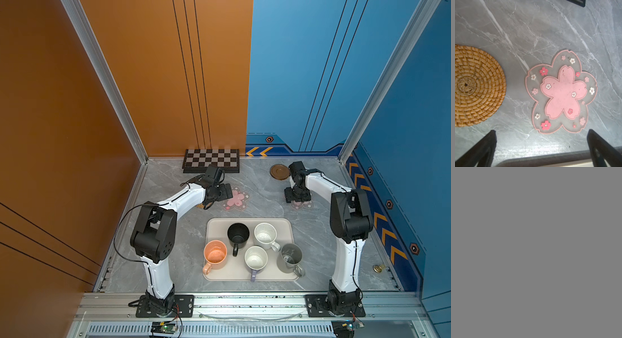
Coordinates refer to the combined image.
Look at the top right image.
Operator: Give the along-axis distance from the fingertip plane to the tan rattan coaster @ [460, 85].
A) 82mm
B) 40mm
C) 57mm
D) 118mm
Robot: C) 57mm
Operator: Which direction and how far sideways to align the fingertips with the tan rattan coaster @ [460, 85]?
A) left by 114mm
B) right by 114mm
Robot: A) left by 114mm
